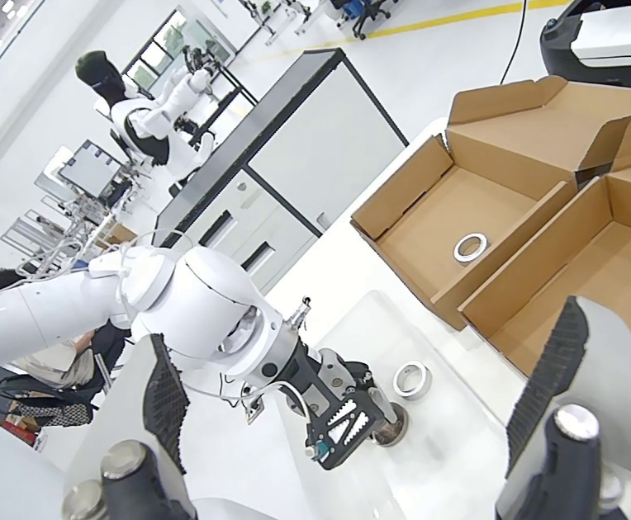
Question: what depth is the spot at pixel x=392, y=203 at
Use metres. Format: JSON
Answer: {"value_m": 0.7}

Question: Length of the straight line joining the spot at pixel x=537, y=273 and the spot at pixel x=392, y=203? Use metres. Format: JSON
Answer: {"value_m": 0.3}

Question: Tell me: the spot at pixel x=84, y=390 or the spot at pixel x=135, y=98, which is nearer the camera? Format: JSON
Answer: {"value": "spot at pixel x=135, y=98"}

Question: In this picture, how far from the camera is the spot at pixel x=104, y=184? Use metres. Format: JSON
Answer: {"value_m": 5.5}

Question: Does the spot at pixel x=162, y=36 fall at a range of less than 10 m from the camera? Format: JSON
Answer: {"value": true}

